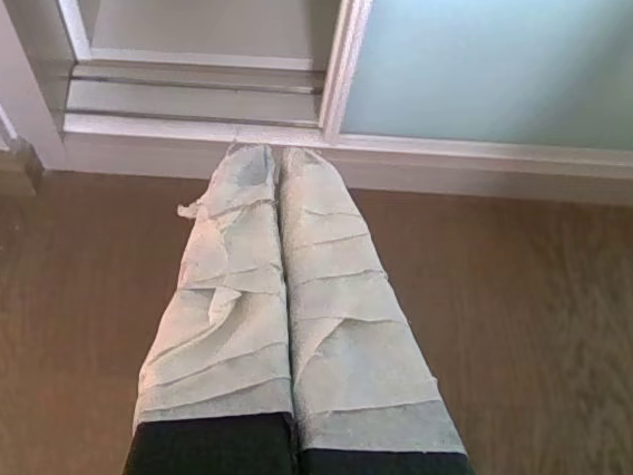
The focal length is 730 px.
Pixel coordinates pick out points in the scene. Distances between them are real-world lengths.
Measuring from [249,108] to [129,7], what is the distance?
18.4cm

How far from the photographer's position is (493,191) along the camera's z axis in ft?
2.645

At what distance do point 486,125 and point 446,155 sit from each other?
0.049 m

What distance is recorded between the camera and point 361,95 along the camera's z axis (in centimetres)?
68.2

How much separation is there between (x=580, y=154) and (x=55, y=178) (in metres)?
0.552

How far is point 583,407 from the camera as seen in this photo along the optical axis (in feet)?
2.413

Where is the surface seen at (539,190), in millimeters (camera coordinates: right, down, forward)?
(233, -52, 806)

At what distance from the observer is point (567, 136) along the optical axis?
0.755 meters

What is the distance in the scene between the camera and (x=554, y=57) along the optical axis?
0.630 m

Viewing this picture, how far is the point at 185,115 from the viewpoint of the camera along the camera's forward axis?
730mm

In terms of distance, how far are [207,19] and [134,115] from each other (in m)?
0.142

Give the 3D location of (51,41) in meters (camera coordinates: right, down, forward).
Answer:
(-0.257, -0.191, 0.662)

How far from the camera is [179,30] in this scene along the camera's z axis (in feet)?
2.508

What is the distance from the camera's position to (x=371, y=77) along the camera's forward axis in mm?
653

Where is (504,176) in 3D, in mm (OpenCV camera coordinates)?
(192, -65, 787)

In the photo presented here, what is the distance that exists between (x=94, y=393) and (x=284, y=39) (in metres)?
0.421

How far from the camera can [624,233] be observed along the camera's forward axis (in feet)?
2.676

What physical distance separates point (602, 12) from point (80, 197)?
522mm
